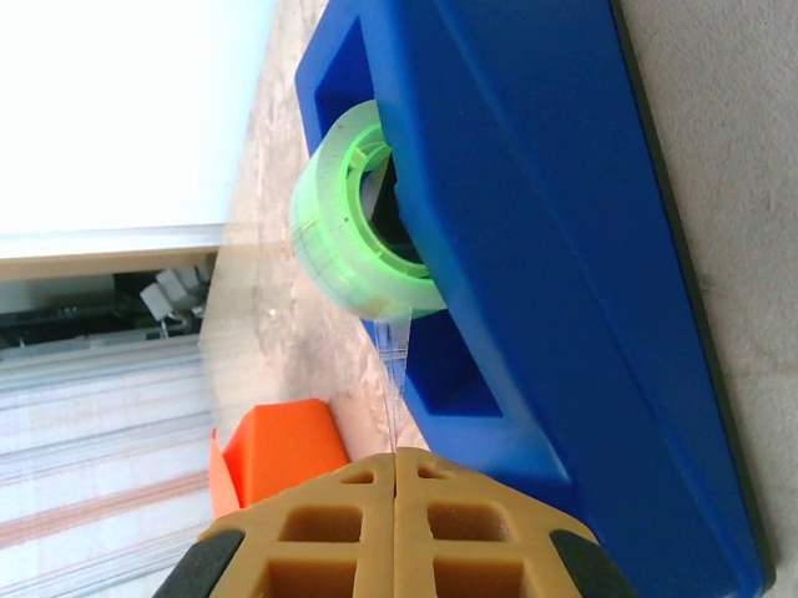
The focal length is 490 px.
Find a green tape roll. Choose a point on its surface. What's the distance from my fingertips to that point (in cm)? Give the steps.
Where the fingertips would meet: at (399, 473), depth: about 9.4 cm
Green tape roll: at (355, 212), depth: about 9.4 cm
Forward = object depth - fingertip depth = 9.4 - 9.4 = 0.0 cm
Right of the fingertips: about -0.8 cm
Down from the fingertips: about -5.0 cm
Total distance = sqrt(forward^2 + right^2 + down^2) = sqrt(0.0^2 + (-0.8)^2 + (-5.0)^2) = 5.1 cm
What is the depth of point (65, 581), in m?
0.738
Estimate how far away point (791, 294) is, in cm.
9.8
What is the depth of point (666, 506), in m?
0.096
